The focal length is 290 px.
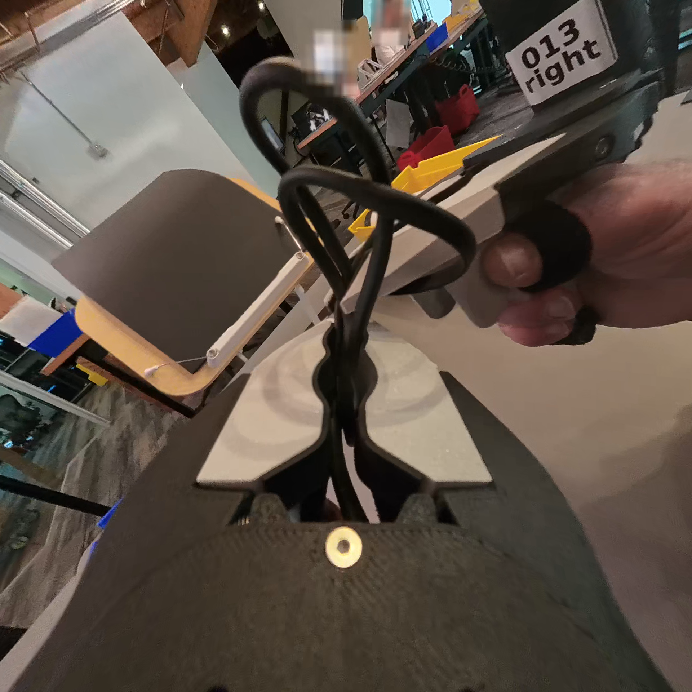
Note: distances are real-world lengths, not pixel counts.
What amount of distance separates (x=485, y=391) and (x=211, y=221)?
47.4cm

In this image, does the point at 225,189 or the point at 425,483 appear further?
the point at 225,189

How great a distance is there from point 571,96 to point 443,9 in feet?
21.890

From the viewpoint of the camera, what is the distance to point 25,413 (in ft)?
15.784

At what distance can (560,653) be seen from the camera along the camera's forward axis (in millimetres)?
38

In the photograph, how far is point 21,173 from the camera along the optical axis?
122.16 inches

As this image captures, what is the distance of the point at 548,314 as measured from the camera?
0.491ft

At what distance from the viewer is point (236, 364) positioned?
98.54 inches

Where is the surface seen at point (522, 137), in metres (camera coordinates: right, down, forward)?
(0.077, -0.091, 0.127)

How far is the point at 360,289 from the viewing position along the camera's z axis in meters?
0.100

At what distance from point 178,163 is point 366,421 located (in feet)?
16.800

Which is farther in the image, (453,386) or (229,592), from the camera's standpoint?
(453,386)

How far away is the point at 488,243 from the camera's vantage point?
0.115 meters

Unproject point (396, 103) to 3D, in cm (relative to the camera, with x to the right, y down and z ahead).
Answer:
(52.8, -252.9, 302.5)

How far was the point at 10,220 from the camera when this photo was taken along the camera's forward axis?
10.032 feet

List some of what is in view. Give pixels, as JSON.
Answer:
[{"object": "black cable", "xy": [374, 194]}]

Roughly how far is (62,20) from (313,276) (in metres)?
3.733

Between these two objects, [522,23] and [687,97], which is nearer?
[522,23]
